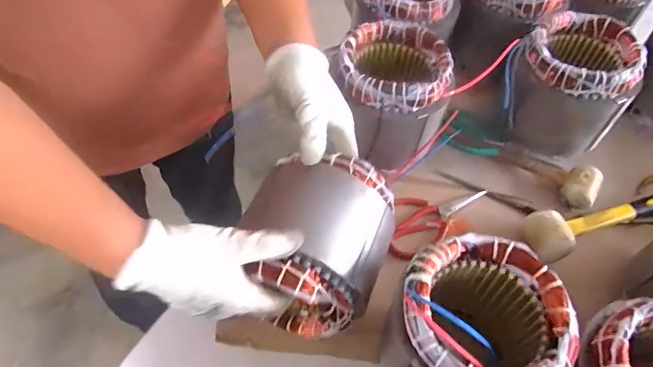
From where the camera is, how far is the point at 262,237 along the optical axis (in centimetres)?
39.1

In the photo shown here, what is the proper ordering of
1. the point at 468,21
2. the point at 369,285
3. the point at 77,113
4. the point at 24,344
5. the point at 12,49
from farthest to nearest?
the point at 24,344, the point at 468,21, the point at 77,113, the point at 12,49, the point at 369,285

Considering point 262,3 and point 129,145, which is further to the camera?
point 129,145

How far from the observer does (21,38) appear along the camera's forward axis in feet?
1.658

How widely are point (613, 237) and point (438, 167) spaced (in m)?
0.241

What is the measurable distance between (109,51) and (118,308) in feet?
2.365

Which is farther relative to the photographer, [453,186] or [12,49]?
[453,186]

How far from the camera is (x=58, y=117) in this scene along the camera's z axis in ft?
1.904

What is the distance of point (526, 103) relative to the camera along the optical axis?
65.9 cm

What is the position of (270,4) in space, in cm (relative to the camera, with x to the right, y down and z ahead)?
(-6.9, -22.0, 55.8)

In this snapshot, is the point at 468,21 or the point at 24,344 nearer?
the point at 468,21

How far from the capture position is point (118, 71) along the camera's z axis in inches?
22.44

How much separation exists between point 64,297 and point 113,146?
0.968 metres

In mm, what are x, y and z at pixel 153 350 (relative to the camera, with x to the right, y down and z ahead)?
(-184, 178, 485)

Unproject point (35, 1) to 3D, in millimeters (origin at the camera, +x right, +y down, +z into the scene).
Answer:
(-312, -194, 487)

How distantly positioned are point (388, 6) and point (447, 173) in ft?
0.815

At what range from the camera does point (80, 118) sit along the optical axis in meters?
0.591

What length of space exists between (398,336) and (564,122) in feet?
1.400

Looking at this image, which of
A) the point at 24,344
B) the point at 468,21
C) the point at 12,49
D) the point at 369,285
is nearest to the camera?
the point at 369,285

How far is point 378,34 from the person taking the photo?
0.598 meters

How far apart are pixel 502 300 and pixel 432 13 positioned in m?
0.394

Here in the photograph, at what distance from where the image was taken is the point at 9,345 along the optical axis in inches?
51.92

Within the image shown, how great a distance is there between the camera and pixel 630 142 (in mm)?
731
